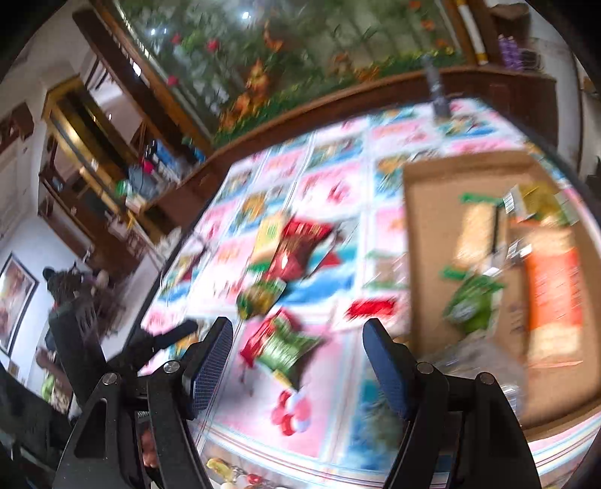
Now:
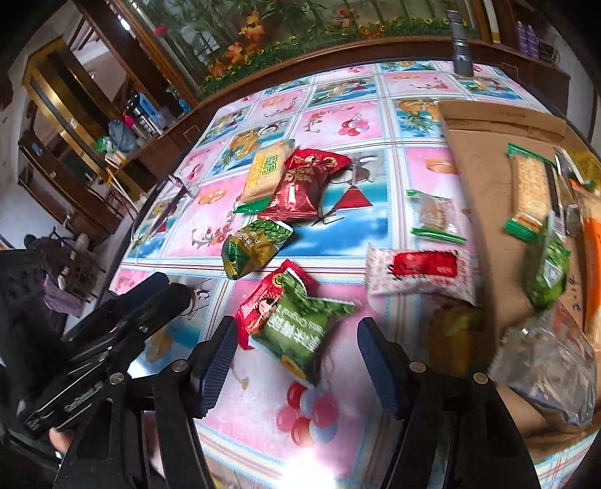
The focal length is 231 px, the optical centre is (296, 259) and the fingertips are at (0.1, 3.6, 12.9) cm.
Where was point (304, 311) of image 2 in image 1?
[288, 341]
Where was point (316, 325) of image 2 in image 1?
[294, 350]
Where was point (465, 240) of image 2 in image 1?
[408, 286]
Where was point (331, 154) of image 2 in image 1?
[316, 224]
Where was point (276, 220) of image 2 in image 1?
[274, 279]
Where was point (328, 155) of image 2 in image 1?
[314, 225]
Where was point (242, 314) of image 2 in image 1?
[250, 344]
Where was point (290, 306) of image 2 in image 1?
[279, 337]
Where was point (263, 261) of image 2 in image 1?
[266, 308]
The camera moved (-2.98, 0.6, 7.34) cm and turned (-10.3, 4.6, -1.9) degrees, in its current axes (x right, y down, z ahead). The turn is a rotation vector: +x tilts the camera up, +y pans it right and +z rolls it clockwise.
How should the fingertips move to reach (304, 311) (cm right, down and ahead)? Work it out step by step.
Match in image 1: (288, 341)
Lens distortion: small
Without the rotation = (288, 341) rotated by (10.3, -4.6, 1.9) degrees = (268, 296)
Shift in x = 268 - 304 = -36 px
Pixels from centre = 268 - 296 = -28 px
Depth = (focal length * move right - pixels from centre * move ahead) / shift = (231 * (-2.98) - (-28) * 7.34) / (-36) = (-688.38 - (-205.52)) / (-36) = -482.86 / (-36) = 13.4 cm
Right of the camera = (x - centre x) * depth / focal length = (304 - 296) * 13.4 / 231 = 0.5 cm
Down from the camera = (y - centre y) * depth / focal length = (311 - 259) * 13.4 / 231 = 3.0 cm
From the fingertips = (right, down, depth) - fingertips = (0.5, 3.0, 13.4) - (0.1, 3.6, 12.9) = (0.4, -0.6, 0.5) cm
Between the fingers? maybe
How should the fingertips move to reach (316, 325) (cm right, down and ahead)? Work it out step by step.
Match in image 1: (294, 350)
Lens distortion: small
Without the rotation = (294, 350) rotated by (10.3, -4.6, 1.9) degrees = (274, 305)
Shift in x = 274 - 316 = -42 px
Pixels from centre = 274 - 296 = -22 px
Depth = (focal length * move right - pixels from centre * move ahead) / shift = (231 * (-2.98) - (-22) * 7.34) / (-42) = (-688.38 - (-161.48)) / (-42) = -526.9 / (-42) = 12.5 cm
Right of the camera = (x - centre x) * depth / focal length = (316 - 296) * 12.5 / 231 = 1.1 cm
Down from the camera = (y - centre y) * depth / focal length = (325 - 259) * 12.5 / 231 = 3.6 cm
From the fingertips = (right, down, depth) - fingertips = (1.1, 3.6, 12.5) - (0.1, 3.6, 12.9) = (1.0, 0.0, -0.4) cm
Between the fingers? yes
